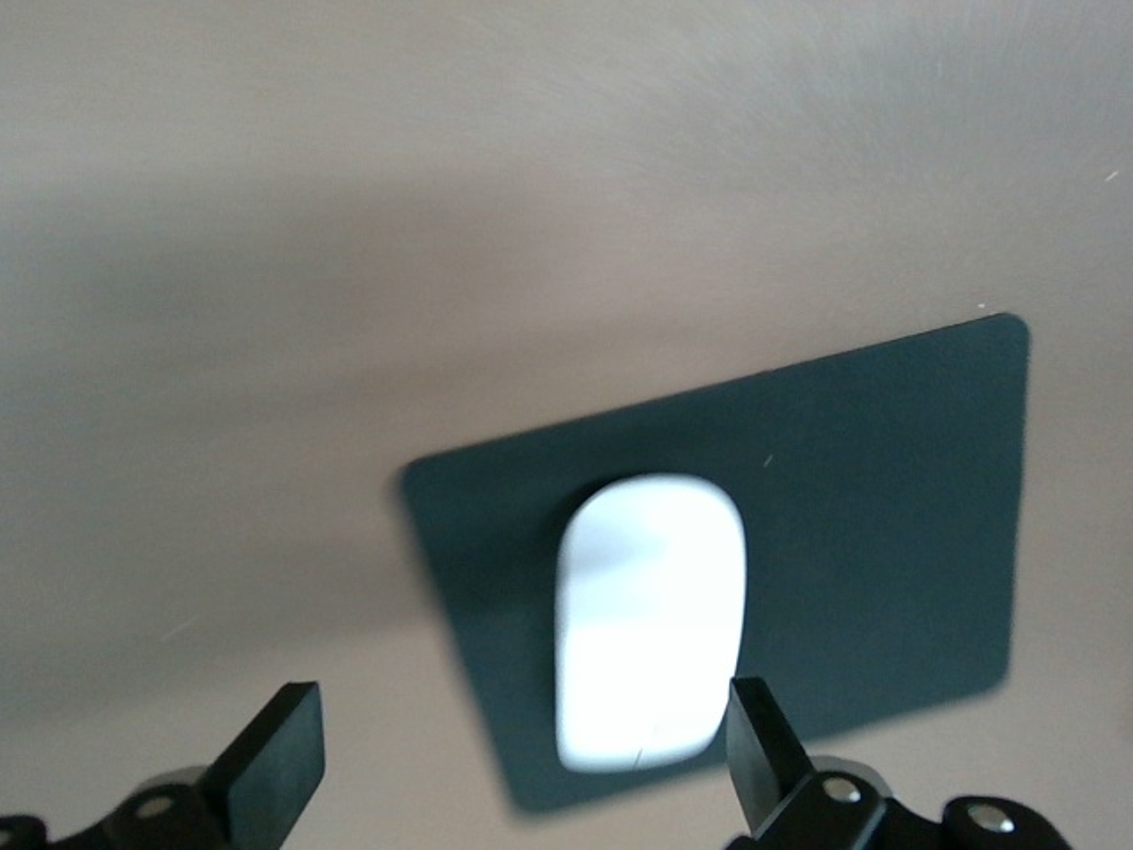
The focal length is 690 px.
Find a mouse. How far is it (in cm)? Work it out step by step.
Position in the image: (647, 640)
Edges: (554, 624), (742, 624)
Size in the image = 742 - 554 = 188 px
Physical size: about 6.3 cm
Distance = focal length * physical size / size in the image = 690 * 6.3 / 188 = 23.1 cm
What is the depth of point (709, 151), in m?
0.185
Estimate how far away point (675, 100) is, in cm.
17.9
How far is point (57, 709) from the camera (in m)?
0.219
